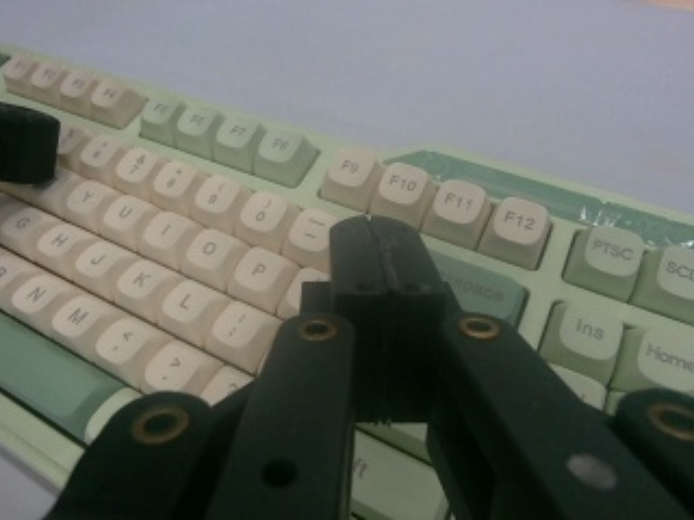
[request] Which is the closer of the two, the spot at (328, 295) or the keyboard seen at (204, 241)?
[reply] Should be the spot at (328, 295).
[request] ok so the spot at (187, 31) and the spot at (439, 412), which one is further away from the camera in this shot
[reply] The spot at (187, 31), it's more distant.
[request] How much distance separates the camera from the spot at (276, 133) in m? No need to be exact.
[reply] It's about 0.17 m away.
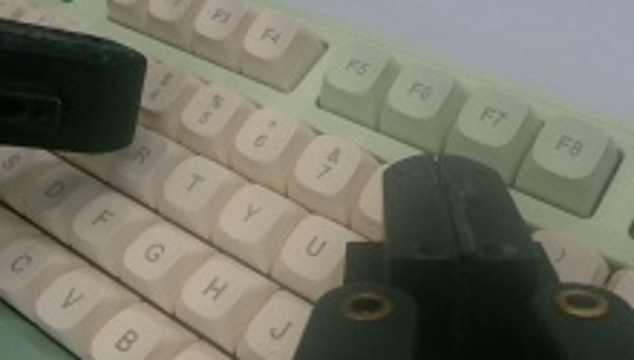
[request] Which is the closer of the two, the spot at (410, 105) or the spot at (600, 260)?
[reply] Should be the spot at (600, 260).
[request] How much distance separates the camera from the keyboard seen at (214, 243) in m? No need to be exact.
[reply] It's about 0.15 m away.
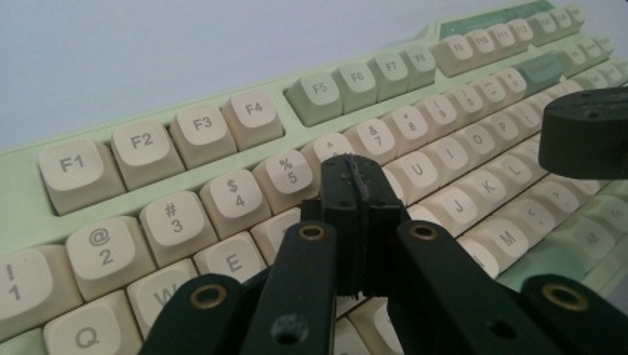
[request] Which is the closer of the two, the keyboard seen at (222, 170) or the spot at (79, 230)?
[reply] Should be the spot at (79, 230).
[request] How much distance separates the camera from the spot at (12, 138) in m? No need to be exact.
[reply] It's about 0.13 m away.
